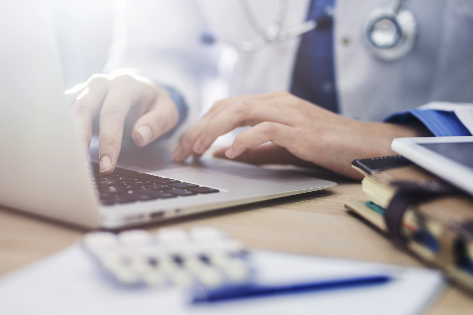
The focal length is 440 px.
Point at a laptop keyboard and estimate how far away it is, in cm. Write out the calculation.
Location: (140, 186)
Endpoints: (92, 183), (218, 191)
Size in pixels = sqrt((218 - 92)^2 + (191 - 183)^2) = 126 px
Real size ≈ 11.6 cm
Distance = focal length * real size / size in pixels = 440 * 11.6 / 126 = 40.5 cm
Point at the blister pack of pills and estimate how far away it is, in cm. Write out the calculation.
Location: (170, 258)
Endpoints: (83, 246), (248, 262)
Size in pixels = sqrt((248 - 83)^2 + (262 - 246)^2) = 166 px
Real size ≈ 10.5 cm
Distance = focal length * real size / size in pixels = 440 * 10.5 / 166 = 27.8 cm
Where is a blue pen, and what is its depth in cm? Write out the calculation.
Location: (285, 287)
Endpoints: (192, 299), (390, 279)
Size in pixels = sqrt((390 - 192)^2 + (299 - 279)^2) = 199 px
Real size ≈ 11.9 cm
Distance = focal length * real size / size in pixels = 440 * 11.9 / 199 = 26.3 cm
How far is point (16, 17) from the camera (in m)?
0.321
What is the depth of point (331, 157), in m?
0.545
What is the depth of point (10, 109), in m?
0.349
